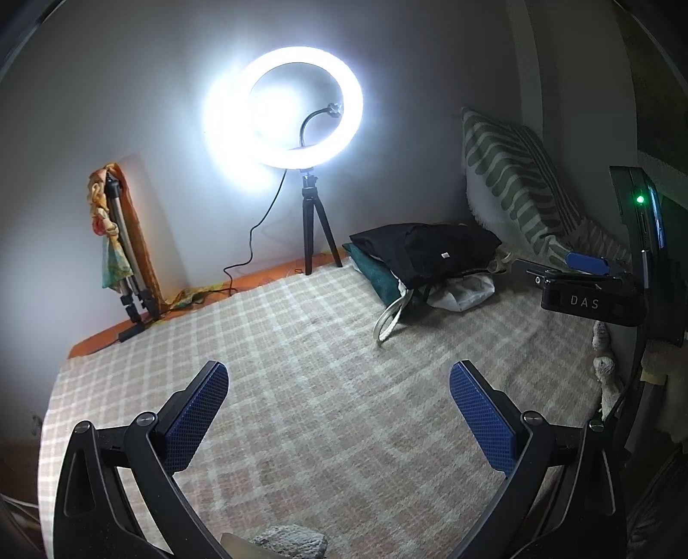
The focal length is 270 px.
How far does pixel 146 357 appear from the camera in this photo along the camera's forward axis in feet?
1.18

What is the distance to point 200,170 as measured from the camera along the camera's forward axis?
0.44 m

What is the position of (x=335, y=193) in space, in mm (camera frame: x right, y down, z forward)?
(-6, -213, 614)

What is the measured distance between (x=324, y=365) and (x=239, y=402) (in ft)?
0.40

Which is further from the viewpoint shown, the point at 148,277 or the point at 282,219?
the point at 282,219

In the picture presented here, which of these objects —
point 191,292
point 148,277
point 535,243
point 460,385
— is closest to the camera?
point 460,385

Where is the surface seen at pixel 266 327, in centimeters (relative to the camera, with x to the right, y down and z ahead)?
(-11.7, 7.5, 41.7)

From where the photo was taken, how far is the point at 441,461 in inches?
7.98

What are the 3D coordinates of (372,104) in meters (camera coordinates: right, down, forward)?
(0.086, -0.442, 0.545)

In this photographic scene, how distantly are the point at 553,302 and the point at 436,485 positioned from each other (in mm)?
195

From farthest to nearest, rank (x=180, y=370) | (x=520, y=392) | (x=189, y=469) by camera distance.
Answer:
1. (x=180, y=370)
2. (x=520, y=392)
3. (x=189, y=469)

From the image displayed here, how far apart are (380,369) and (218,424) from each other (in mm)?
215

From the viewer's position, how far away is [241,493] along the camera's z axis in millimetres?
181

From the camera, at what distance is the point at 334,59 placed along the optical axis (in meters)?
0.35

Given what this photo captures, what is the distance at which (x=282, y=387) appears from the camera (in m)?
0.31

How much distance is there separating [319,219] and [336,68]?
1.121ft

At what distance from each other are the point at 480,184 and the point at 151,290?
3.039 feet

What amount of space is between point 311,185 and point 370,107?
10.78 inches

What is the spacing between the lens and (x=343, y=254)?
2.066ft

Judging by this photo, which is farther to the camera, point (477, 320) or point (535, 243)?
point (535, 243)

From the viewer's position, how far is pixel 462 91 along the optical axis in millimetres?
633

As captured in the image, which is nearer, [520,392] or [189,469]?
[189,469]

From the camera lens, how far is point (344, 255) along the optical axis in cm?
62.4
